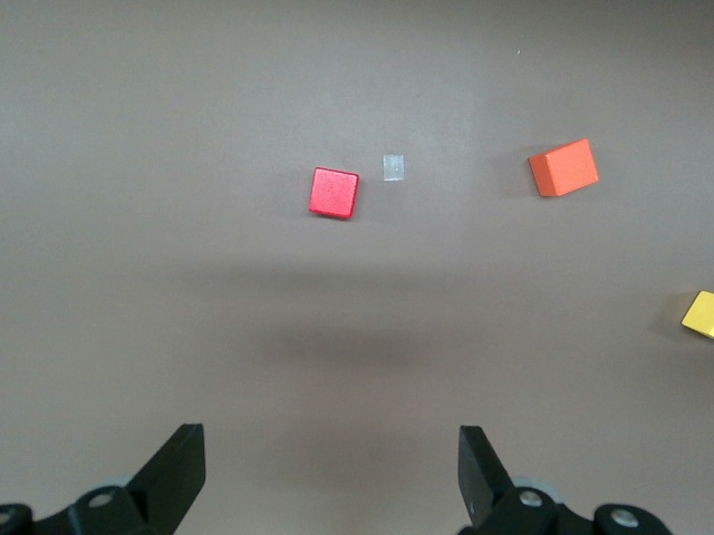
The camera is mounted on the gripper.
Q: To land on the yellow cube seen at (x=695, y=323), should the red block seen at (x=333, y=195) move up or down on screen?
1: down
2: up
A: 1
Q: Is the 0.1 m finger gap too small to fit the red block seen at (x=333, y=195)?
1: Yes
2: No
A: 2
Q: Along the horizontal axis of the image, is the red block seen at (x=333, y=195) left or right of the yellow cube seen at (x=695, y=323)?
1: right
2: left
A: 2
